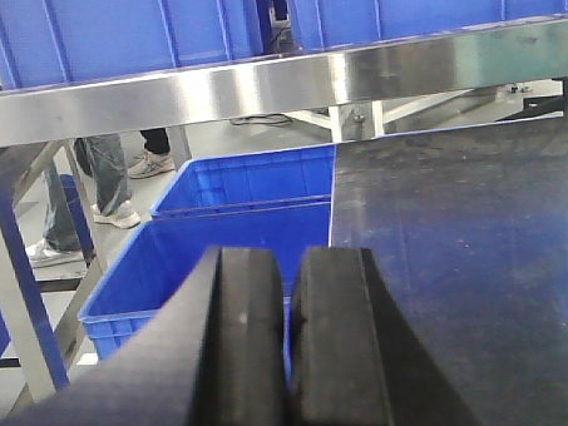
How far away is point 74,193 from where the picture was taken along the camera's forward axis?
1483 mm

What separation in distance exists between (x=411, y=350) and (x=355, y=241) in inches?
15.67

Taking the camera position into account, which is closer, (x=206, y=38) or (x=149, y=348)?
(x=149, y=348)

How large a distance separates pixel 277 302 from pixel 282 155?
4.444 ft

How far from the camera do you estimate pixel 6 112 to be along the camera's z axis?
687 mm

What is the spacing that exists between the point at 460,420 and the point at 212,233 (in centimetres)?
111.6

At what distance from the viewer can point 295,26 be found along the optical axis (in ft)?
2.326

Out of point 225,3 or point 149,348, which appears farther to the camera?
point 225,3

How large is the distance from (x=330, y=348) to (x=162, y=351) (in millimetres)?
23

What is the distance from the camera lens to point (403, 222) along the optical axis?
49.8cm

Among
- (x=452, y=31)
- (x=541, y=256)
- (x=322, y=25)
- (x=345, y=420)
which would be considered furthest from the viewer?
(x=322, y=25)

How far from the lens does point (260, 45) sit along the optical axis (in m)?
0.708

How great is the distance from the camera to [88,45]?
2.301 ft

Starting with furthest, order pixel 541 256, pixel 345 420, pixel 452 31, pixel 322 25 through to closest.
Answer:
pixel 322 25, pixel 452 31, pixel 541 256, pixel 345 420

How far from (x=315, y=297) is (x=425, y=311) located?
0.304 metres

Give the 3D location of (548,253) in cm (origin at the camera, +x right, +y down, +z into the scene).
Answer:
(17.6, 2.6, 42.7)

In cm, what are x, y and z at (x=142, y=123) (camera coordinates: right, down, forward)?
(-15.8, -10.0, 68.3)

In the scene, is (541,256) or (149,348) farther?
(541,256)

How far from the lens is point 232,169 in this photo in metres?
1.468

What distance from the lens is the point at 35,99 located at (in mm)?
678

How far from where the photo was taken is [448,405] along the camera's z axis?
3.14 inches

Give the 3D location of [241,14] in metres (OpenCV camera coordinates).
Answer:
(-0.047, -0.222, 0.676)
